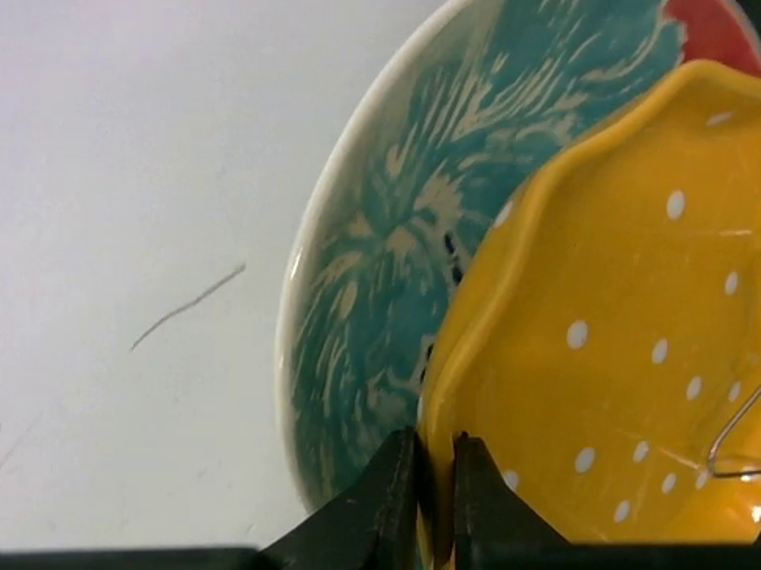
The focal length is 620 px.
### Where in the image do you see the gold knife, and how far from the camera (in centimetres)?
I can't see the gold knife here.

### fingertips to the yellow plate at (655, 357), forward component along the approach axis only? Roughly is fine.
about 5 cm

